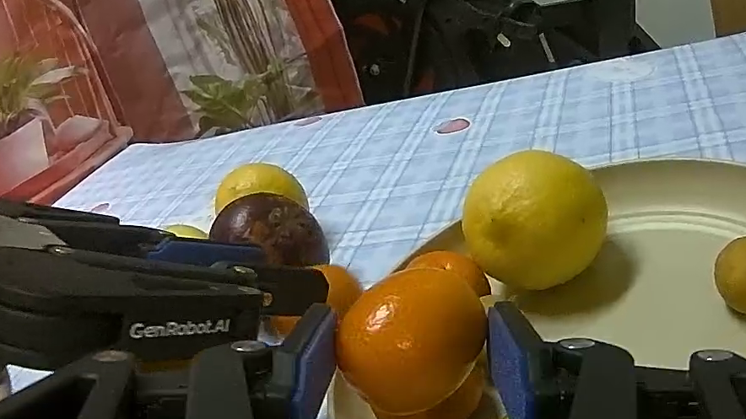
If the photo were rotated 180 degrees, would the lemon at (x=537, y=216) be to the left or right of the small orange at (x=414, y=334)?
left
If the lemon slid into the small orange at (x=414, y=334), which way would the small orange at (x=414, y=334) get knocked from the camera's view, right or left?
left
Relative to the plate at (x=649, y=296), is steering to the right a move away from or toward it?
toward
